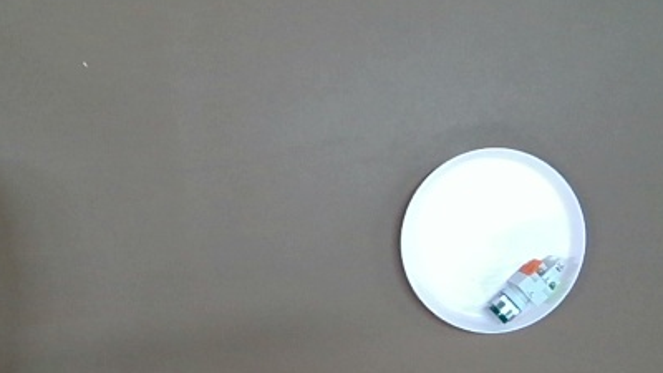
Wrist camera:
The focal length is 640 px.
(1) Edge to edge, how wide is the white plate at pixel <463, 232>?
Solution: About 18.6 centimetres across.
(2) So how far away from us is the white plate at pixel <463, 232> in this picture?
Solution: Looks like 65.1 centimetres.
